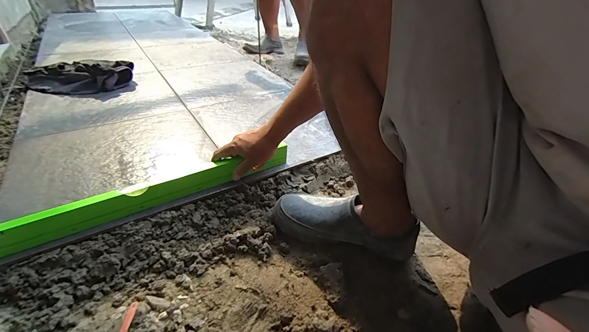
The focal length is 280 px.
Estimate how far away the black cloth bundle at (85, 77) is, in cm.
93.7
